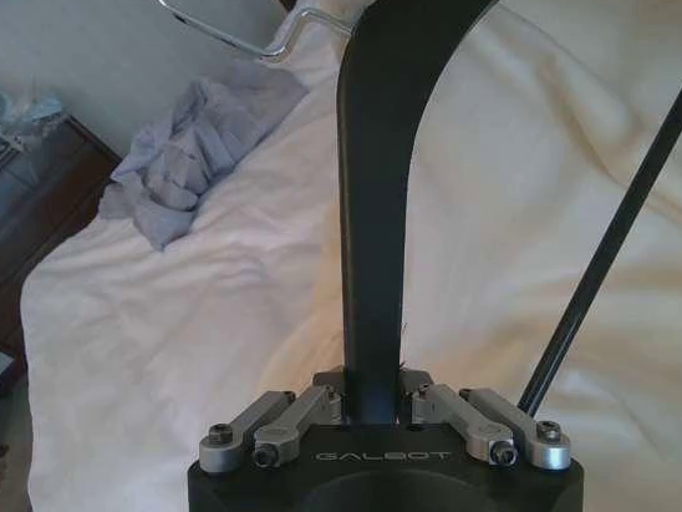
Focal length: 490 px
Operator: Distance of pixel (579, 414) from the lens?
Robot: That's 23.3 centimetres.
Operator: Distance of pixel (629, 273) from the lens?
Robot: That's 27.0 centimetres.
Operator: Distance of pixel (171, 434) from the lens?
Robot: That's 43.0 centimetres.
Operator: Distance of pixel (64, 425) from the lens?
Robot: That's 57.3 centimetres.
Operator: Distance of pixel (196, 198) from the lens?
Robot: That's 80.3 centimetres.
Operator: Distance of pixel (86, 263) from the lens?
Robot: That's 102.3 centimetres.
